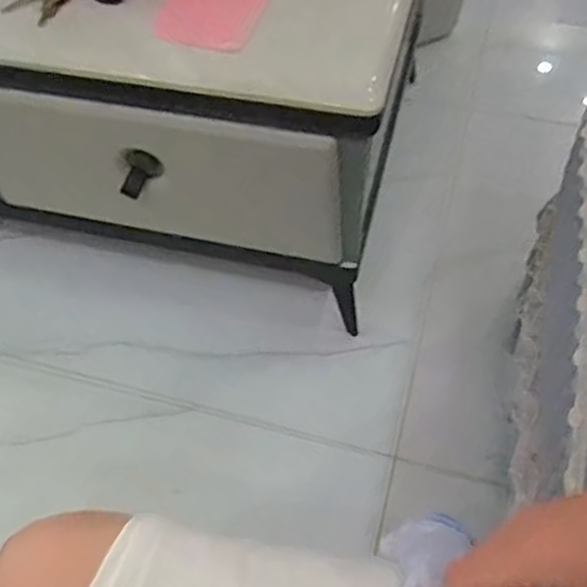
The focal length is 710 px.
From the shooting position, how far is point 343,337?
1177mm

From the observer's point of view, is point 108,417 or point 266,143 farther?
point 108,417

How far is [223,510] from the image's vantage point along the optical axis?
1007 mm

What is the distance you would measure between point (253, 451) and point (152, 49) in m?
0.574

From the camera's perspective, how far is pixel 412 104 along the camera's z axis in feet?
4.948

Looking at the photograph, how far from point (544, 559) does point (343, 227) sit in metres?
0.637

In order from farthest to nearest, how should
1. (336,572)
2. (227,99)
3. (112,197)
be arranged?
(112,197), (227,99), (336,572)

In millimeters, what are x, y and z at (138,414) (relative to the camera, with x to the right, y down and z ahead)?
(-237, 186, 1076)

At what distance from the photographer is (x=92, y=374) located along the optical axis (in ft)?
3.713

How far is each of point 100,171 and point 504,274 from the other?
67.1 centimetres

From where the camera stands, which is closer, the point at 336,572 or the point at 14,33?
the point at 336,572

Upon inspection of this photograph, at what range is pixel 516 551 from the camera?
1.285ft

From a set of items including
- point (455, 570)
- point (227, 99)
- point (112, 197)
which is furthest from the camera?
point (112, 197)

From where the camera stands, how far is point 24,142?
97.8cm

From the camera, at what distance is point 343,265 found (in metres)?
1.044

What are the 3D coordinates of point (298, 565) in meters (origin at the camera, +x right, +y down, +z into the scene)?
(0.003, 0.169, 0.441)

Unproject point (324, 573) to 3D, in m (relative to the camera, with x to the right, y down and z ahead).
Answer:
(0.019, 0.175, 0.444)

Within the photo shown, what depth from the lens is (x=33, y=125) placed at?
952mm

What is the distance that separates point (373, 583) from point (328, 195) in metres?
0.569

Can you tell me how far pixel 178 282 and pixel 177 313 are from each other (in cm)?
5.5

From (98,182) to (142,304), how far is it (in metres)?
0.291

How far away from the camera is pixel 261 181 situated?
932mm

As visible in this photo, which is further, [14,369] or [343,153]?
[14,369]
